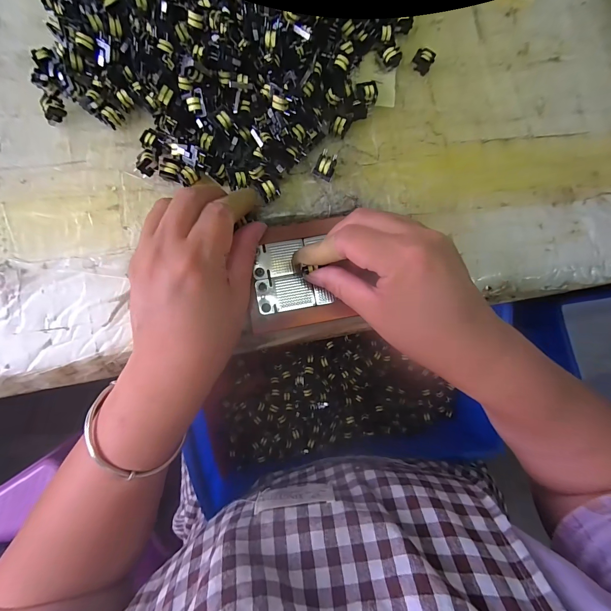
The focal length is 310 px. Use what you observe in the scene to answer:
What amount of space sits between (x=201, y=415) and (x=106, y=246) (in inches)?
7.67

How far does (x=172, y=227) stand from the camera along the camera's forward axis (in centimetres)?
16.6

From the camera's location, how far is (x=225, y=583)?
0.523 ft

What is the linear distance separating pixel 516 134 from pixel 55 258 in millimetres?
365

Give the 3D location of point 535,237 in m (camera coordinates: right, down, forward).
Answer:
(0.183, -0.054, 0.246)

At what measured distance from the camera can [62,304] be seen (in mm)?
214

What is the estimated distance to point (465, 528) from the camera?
0.19 m

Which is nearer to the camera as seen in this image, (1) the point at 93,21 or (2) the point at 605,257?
(1) the point at 93,21

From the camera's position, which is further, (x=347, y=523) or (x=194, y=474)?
(x=194, y=474)

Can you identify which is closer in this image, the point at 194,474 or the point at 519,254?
the point at 519,254

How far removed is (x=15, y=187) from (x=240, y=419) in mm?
294

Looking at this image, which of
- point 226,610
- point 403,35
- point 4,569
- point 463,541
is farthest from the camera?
point 403,35

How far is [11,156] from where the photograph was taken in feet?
0.72

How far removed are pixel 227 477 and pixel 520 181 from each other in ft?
1.39

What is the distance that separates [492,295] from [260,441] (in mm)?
299

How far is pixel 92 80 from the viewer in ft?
0.73

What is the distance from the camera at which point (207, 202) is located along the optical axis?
7.10 inches

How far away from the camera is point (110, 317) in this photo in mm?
216

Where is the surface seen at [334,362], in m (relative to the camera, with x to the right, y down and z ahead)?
(0.036, 0.070, 0.382)

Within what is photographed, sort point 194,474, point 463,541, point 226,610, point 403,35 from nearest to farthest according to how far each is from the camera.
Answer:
1. point 226,610
2. point 463,541
3. point 403,35
4. point 194,474

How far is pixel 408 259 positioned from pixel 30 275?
0.25 meters

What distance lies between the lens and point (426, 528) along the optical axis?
188 millimetres

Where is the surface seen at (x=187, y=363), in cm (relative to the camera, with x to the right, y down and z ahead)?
(-6.5, 3.2, 17.0)
